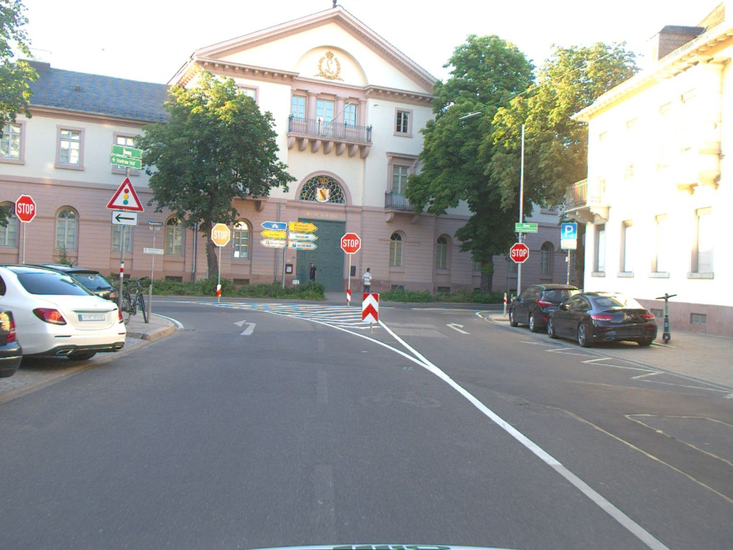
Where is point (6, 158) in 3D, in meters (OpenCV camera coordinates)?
(-19.88, -6.11, 40.44)

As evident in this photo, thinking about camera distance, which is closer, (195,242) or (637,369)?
(637,369)

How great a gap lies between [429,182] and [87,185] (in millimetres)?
20322

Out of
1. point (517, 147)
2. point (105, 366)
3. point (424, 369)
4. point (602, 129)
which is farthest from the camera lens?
point (517, 147)

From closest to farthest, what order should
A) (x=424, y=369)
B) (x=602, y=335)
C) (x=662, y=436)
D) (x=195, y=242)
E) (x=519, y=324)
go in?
(x=662, y=436)
(x=424, y=369)
(x=602, y=335)
(x=519, y=324)
(x=195, y=242)

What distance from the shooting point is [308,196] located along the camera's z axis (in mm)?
56540

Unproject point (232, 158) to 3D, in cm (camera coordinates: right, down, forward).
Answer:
(-705, -581, 3854)

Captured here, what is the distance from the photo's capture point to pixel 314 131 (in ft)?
158

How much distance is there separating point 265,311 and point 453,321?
277 inches

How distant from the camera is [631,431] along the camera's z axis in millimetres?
7859

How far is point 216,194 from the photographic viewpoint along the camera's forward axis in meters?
39.1

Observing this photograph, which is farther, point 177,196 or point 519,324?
point 177,196

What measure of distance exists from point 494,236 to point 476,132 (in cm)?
693

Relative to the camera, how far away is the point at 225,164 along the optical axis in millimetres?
39035

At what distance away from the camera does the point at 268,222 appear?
41128 mm

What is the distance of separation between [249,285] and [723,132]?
2653cm

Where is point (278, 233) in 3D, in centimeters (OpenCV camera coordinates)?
(-495, -220, 4145)

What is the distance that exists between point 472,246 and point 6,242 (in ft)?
89.5

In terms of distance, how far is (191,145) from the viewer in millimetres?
38736

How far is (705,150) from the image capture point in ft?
71.6

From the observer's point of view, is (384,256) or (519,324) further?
(384,256)

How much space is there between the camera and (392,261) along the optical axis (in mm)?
50886

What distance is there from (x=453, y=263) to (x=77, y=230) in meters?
25.4
